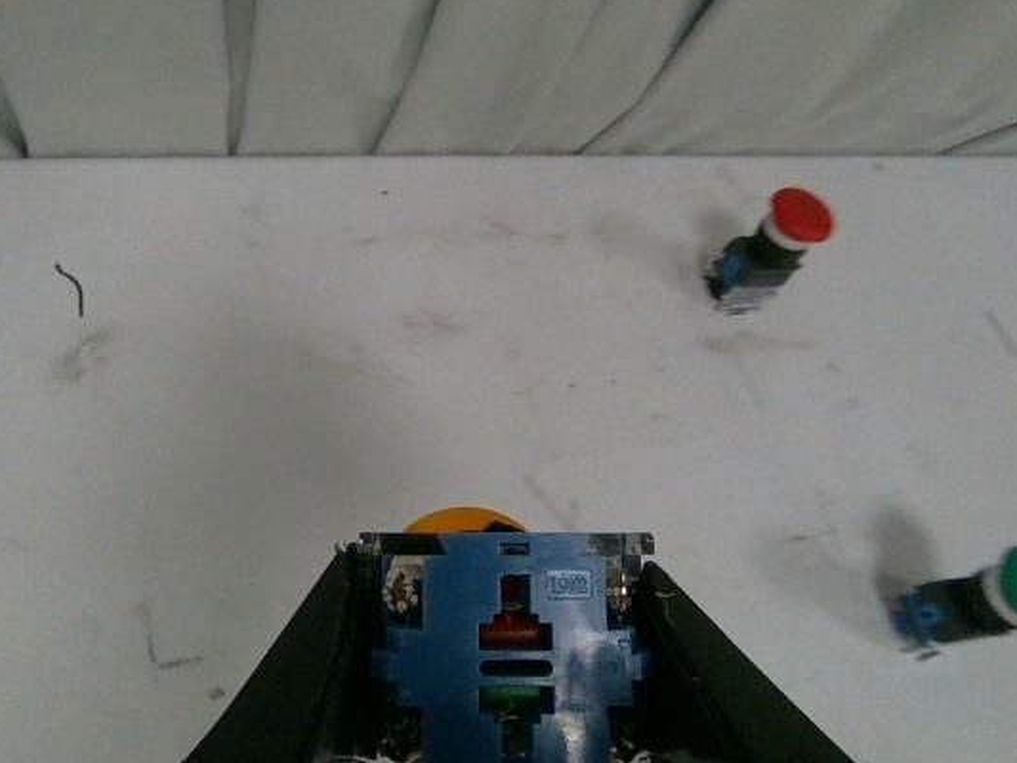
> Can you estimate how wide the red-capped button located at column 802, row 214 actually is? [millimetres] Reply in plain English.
To fit around the red-capped button located at column 802, row 214, the fingers should spread 36 mm.
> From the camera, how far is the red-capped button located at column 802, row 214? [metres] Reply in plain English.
The camera is separated from the red-capped button located at column 802, row 214 by 0.415 m.
